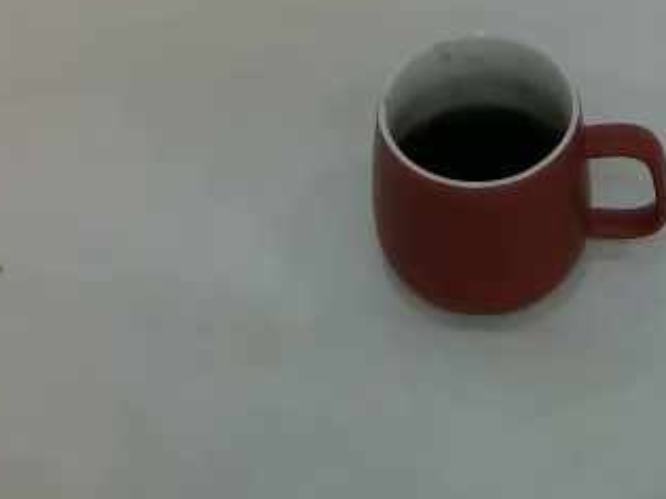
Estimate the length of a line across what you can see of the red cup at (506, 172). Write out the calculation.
Real span ~ 10.7 cm
Edge pixels: (432, 46), (566, 274)
Span in pixels = sqrt((566 - 432)**2 + (274 - 46)**2) = 264 px
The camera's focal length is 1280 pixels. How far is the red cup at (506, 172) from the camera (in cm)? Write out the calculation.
Distance from the camera = focal length * real span / span in pixels = 1280 * 10.7 / 264 = 51.9 cm
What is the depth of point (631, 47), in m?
0.64
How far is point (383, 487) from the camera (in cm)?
52.0
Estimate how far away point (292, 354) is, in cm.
55.2
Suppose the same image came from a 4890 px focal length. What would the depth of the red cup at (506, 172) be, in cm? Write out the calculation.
Distance from the camera = focal length * real span / span in pixels = 4890 * 10.7 / 264 = 198.2 cm
